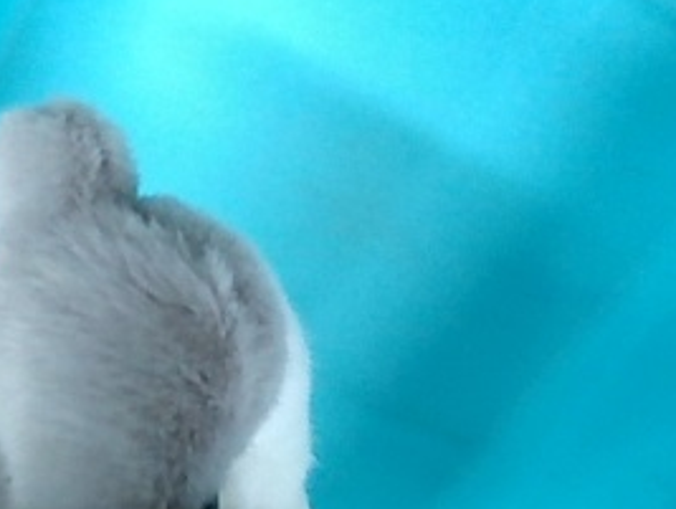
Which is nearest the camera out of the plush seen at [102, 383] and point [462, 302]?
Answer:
The plush seen at [102, 383]
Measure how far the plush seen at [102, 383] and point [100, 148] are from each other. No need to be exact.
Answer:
5 centimeters
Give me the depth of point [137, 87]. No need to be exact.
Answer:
31 centimeters
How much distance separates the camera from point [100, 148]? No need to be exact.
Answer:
16 centimeters
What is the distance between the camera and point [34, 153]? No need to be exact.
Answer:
16 centimeters
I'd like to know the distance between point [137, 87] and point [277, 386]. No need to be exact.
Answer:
19 centimeters
